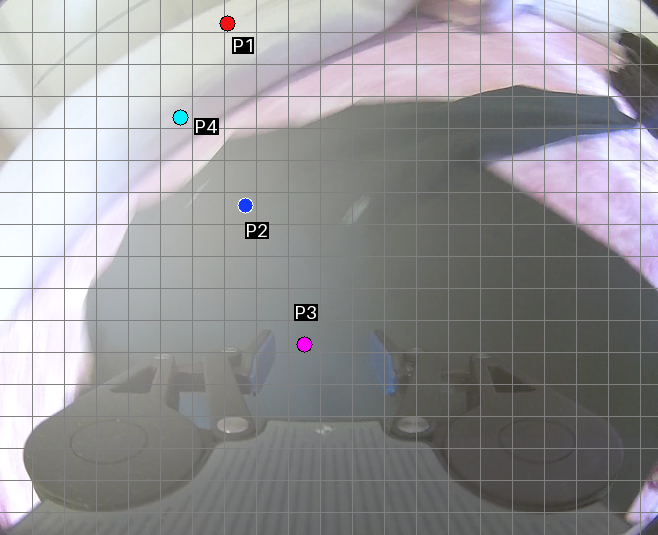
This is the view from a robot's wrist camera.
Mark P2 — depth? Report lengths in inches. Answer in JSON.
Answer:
{"result_in": 12.6}
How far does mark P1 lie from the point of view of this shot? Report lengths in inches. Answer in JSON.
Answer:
{"result_in": 16.0}
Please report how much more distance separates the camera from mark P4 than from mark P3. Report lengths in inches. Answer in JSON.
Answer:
{"result_in": 6.4}
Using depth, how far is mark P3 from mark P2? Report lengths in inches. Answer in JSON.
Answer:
{"result_in": 6.6}
